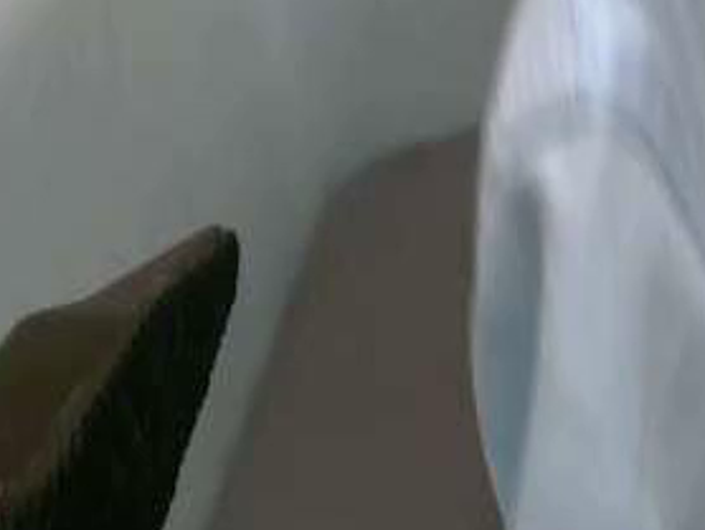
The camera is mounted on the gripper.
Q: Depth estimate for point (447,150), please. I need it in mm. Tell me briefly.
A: About 930 mm from the camera.
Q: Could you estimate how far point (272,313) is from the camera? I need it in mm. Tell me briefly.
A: Roughly 867 mm from the viewpoint.
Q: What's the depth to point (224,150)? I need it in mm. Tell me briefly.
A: 814 mm.
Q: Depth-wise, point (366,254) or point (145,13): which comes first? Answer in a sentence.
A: That's point (145,13).
